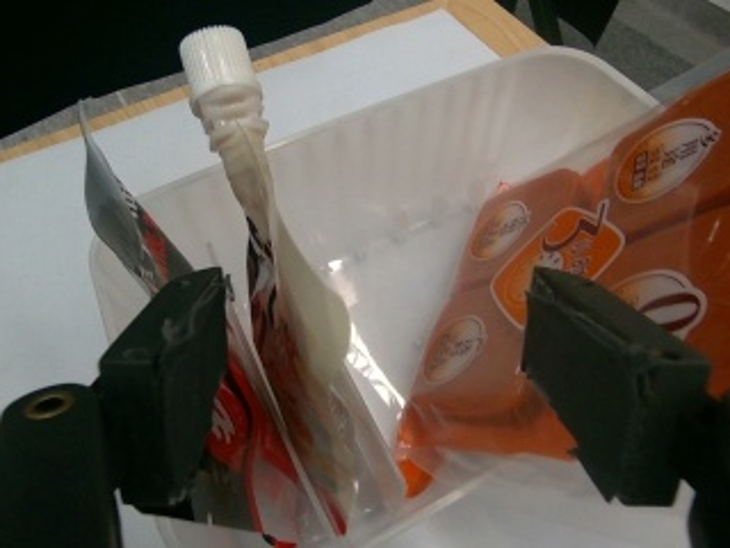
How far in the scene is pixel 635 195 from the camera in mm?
181

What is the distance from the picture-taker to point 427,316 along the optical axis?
26.5 cm

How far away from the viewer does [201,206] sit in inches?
7.94

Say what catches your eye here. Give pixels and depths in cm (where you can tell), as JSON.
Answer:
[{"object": "spouted pouch", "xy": [293, 309]}, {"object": "orange snack bag", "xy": [639, 263], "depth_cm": 15.8}]

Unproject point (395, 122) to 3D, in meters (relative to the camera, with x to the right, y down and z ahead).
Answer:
(0.014, -0.069, 0.226)

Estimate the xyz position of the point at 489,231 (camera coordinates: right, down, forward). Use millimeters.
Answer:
(61, -21, 252)

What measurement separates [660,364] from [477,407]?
0.410 ft

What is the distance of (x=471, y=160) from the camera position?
0.907ft

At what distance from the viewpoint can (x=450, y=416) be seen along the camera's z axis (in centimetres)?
19.8

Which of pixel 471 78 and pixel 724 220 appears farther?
pixel 471 78

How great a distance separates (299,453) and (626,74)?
1521mm

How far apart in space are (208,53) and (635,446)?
11.4 cm

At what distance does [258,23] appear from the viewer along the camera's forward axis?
3.522 feet

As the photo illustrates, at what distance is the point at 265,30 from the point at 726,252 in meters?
1.15

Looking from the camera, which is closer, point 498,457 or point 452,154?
point 498,457

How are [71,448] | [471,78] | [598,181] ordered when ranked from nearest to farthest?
[71,448]
[598,181]
[471,78]

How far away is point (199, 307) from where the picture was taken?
8.0 cm

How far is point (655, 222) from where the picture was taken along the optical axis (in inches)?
6.46
